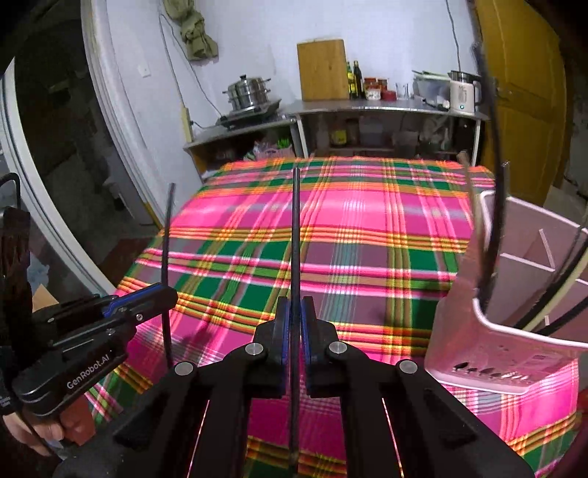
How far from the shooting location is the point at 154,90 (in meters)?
0.883

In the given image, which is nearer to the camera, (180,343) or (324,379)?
(324,379)

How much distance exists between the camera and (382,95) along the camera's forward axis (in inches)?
42.34

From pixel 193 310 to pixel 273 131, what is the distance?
1154mm

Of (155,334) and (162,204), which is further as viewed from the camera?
(162,204)

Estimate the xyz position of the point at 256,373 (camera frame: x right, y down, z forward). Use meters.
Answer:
(-0.012, 0.044, 0.069)

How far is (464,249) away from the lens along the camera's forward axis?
0.808 ft

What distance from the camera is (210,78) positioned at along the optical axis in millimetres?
1265

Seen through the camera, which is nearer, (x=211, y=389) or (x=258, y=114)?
(x=211, y=389)

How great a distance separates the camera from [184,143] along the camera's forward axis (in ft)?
3.983

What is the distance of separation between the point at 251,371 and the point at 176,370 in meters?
0.027

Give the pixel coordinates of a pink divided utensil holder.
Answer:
(511, 353)

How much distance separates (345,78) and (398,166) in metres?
1.093

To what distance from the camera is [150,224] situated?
1797 mm

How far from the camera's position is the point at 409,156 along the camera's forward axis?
3.797 ft

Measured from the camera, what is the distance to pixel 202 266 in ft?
1.084

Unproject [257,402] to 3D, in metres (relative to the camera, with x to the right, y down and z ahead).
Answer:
(-0.033, 0.147, 0.176)

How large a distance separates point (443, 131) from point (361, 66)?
0.673m
